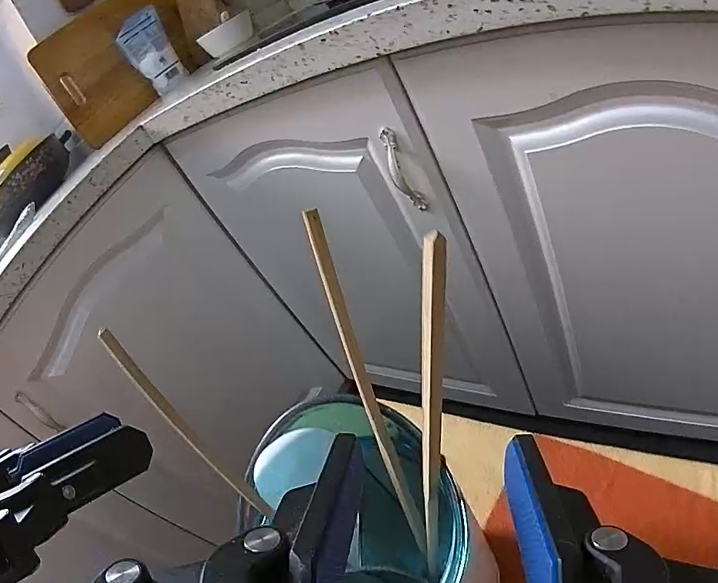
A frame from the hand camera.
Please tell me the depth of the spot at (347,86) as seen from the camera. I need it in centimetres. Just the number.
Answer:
44.8
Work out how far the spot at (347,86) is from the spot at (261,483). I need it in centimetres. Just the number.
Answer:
37.5
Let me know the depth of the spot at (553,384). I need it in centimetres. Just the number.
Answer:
68.8
